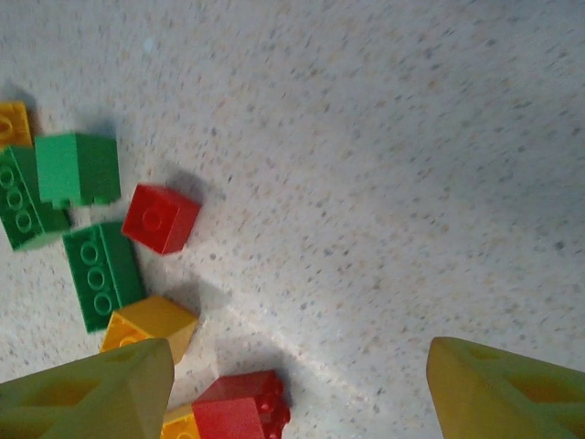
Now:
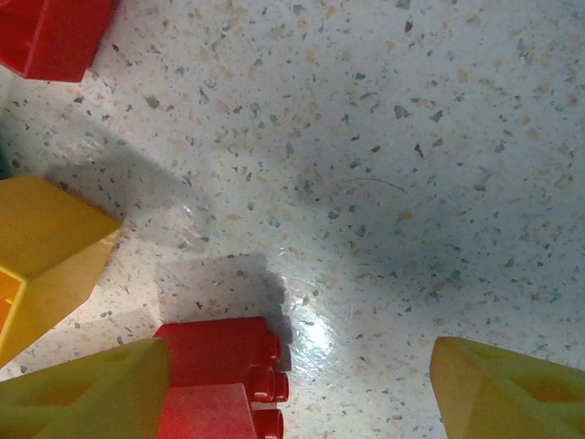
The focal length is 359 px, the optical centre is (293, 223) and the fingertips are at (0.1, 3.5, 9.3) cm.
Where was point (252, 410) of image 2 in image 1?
[260, 416]
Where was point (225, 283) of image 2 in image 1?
[251, 350]
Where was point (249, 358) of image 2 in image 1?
[259, 387]
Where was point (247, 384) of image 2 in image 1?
[256, 400]
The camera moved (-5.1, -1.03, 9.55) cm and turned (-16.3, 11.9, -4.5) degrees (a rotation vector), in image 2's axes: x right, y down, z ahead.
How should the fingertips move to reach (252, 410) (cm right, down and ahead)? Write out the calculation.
In image 1: (260, 416)
Lens distortion: small
With the camera's turn undone = (260, 416) rotated by (16.3, -11.9, 4.5) degrees = (179, 298)
Shift in y = 298 - 410 = -112 px
Pixels from centre = 298 - 223 = 75 px
Depth = (focal length × move down - pixels from centre × move ahead) / shift = (359 × (-1.03) - 75 × 9.55) / (-112) = (-369.77 - 716.25) / (-112) = -1086.02 / (-112) = 9.7 cm
Right of the camera = (x - centre x) × depth / focal length = (252 - 293) × 9.7 / 359 = -1.1 cm
Down from the camera = (y - centre y) × depth / focal length = (410 - 223) × 9.7 / 359 = 5.1 cm
Offset = (right, down, depth) - fingertips = (-1.1, 5.1, 9.7) - (0.1, 3.5, 9.3) = (-1.2, 1.6, 0.4) cm
Would closing now pinch that exact spot? maybe
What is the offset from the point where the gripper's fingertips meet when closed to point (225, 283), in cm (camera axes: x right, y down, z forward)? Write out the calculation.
In image 1: (251, 350)
Lens distortion: small
With the camera's turn undone = (251, 350) rotated by (16.3, -11.9, 4.5) degrees = (171, 240)
Shift in x = 171 - 225 = -54 px
Pixels from centre = 171 - 293 = -122 px
Depth = (focal length × move right - pixels from centre × move ahead) / shift = (359 × (-5.1) - (-122) × 9.55) / (-54) = (-1830.9 - (-1165.1)) / (-54) = -665.8 / (-54) = 12.3 cm
Right of the camera = (x - centre x) × depth / focal length = (225 - 293) × 12.3 / 359 = -2.3 cm
Down from the camera = (y - centre y) × depth / focal length = (283 - 223) × 12.3 / 359 = 2.1 cm
Offset = (right, down, depth) - fingertips = (-2.3, 2.1, 12.3) - (0.1, 3.5, 9.3) = (-2.4, -1.4, 3.0) cm
Would closing now pinch that exact spot? no
